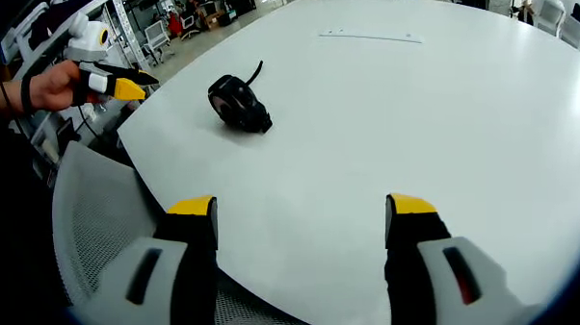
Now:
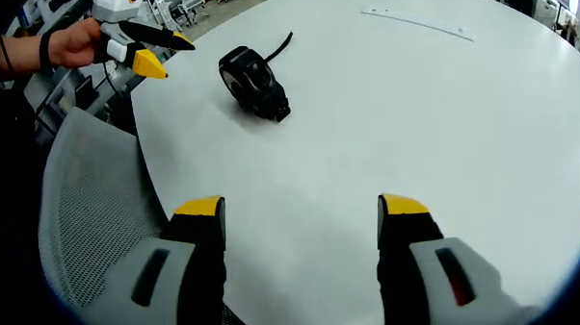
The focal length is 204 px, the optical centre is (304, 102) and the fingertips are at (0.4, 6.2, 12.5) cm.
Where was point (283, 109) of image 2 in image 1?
[266, 122]
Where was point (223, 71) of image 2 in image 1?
[212, 97]
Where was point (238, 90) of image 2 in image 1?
[226, 112]
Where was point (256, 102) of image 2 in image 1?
[243, 118]
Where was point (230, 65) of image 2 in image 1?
[219, 91]
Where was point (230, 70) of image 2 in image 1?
[220, 95]
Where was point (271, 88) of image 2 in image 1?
[254, 107]
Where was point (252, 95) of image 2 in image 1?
[240, 113]
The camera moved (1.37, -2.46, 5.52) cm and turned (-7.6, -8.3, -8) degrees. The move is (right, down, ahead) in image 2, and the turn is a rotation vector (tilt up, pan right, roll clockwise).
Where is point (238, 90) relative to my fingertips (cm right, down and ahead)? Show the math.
Same point in image 1: (226, 112)
Lens distortion: too large to triangulate
Depth by eye ≈ 26.1 cm
Right of the camera ≈ -8.7 cm
Down from the camera ≈ -1.6 cm
Offset = (right, down, depth) - fingertips = (-8.7, -1.6, 26.1) - (0.4, 6.2, 12.5) = (-9.1, -7.8, 13.6) cm
Would closing now pinch that exact spot? no
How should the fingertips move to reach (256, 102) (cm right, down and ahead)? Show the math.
Same point in image 1: (243, 118)
Lens distortion: small
Without the rotation = (243, 118) rotated by (7.6, 8.3, 8) degrees = (274, 85)
Shift in x = 274 - 256 = 18 px
Pixels from centre = 274 - 304 = -30 px
Depth = (focal length × move right - pixels from centre × move ahead) / shift = (204 × 1.37 - (-30) × 5.52) / 18 = (279.48 - (-165.6)) / 18 = 445.08 / 18 = 24.7 cm
Right of the camera = (x - centre x) × depth / focal length = (256 - 304) × 24.7 / 204 = -5.8 cm
Down from the camera = (y - centre y) × depth / focal length = (102 - 102) × 24.7 / 204 = 0.0 cm
Offset = (right, down, depth) - fingertips = (-5.8, 0.0, 24.7) - (0.4, 6.2, 12.5) = (-6.2, -6.2, 12.2) cm
Would closing now pinch that exact spot? no
